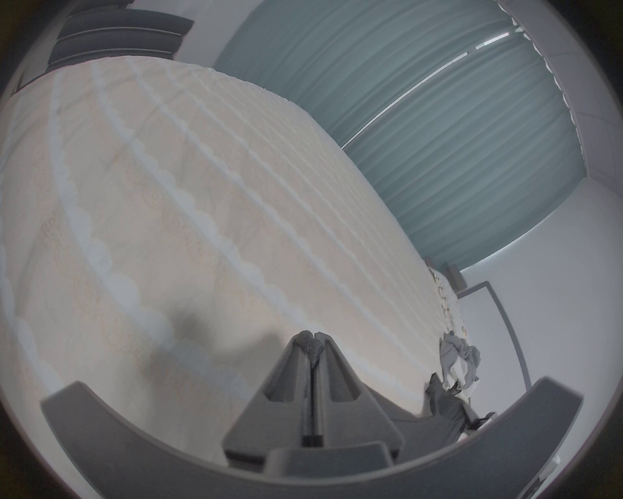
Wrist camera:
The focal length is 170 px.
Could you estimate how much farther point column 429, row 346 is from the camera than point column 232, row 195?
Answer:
23.7 centimetres
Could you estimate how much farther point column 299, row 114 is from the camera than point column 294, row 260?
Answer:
50.5 centimetres
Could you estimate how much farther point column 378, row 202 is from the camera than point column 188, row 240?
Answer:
71.1 centimetres
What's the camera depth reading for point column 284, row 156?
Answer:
30.4 centimetres
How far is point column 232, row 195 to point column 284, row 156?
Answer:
19.0 centimetres
